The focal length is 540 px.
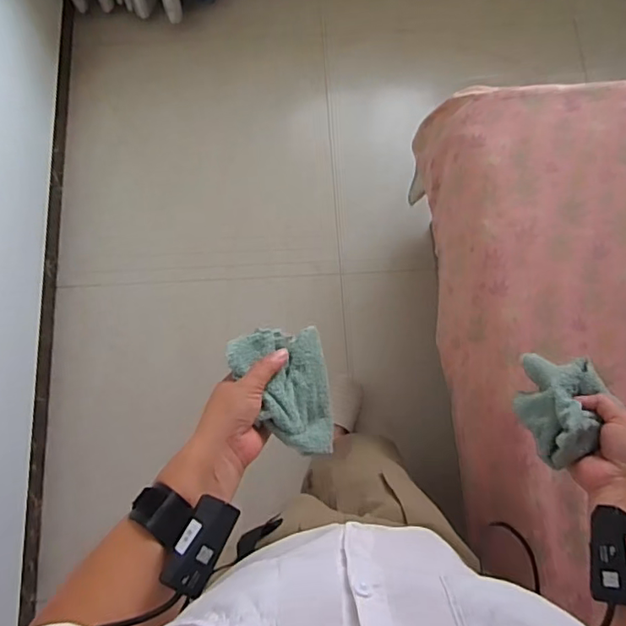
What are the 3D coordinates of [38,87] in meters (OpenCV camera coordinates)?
(-0.776, -0.637, 1.481)

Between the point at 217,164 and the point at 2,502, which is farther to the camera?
the point at 217,164

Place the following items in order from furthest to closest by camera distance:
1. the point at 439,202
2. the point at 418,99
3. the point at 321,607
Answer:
the point at 418,99, the point at 439,202, the point at 321,607

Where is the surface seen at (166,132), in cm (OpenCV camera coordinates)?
(-47.6, -58.7, 172.5)

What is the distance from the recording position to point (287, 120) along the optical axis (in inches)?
69.51

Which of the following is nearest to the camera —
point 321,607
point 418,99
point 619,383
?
point 321,607

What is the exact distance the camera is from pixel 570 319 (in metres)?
0.960

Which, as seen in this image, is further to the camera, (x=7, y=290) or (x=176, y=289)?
(x=176, y=289)

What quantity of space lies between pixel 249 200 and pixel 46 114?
0.641m

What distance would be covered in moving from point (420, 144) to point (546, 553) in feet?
2.895

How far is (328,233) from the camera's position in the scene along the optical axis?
1.650m

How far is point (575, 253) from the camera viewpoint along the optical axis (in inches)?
39.10

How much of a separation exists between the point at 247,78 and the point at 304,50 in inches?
8.91

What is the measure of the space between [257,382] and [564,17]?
6.545 ft

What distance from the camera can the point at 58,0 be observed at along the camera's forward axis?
166.3 cm

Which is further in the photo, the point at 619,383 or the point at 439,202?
the point at 439,202

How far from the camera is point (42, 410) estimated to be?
1.426 metres

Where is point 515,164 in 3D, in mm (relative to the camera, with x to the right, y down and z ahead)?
(389, -287, 1061)

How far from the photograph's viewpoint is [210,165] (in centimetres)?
173.7

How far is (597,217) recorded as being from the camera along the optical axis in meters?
1.024

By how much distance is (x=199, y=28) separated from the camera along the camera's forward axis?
6.095 ft

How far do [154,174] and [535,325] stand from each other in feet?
4.104

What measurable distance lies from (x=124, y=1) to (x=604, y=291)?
5.532 feet
